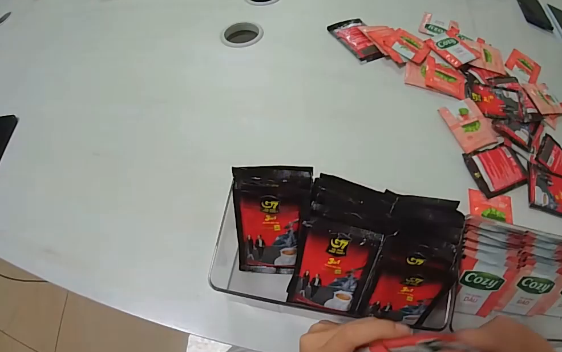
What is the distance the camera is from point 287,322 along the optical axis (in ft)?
1.060

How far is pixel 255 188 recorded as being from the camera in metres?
0.297

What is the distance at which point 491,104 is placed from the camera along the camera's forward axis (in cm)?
43.2

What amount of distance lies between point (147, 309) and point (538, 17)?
3.034 feet

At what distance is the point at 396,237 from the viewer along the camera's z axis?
26.9 centimetres

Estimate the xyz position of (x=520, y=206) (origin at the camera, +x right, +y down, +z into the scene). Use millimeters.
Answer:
(301, 33, 365)

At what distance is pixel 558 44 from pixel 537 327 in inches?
24.20

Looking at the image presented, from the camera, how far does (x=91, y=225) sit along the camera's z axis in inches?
14.18

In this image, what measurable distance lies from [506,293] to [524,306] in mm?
40

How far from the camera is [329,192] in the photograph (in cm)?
28.8

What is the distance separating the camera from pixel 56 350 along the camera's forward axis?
3.120 ft

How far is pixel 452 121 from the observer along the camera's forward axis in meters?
0.423

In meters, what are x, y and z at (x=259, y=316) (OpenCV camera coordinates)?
(-0.022, 0.136, 0.324)

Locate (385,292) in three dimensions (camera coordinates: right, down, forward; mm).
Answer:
(87, 96, 272)

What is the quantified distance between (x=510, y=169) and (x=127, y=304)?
491mm

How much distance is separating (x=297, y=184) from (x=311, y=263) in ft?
0.234

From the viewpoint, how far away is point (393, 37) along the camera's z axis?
0.493 metres
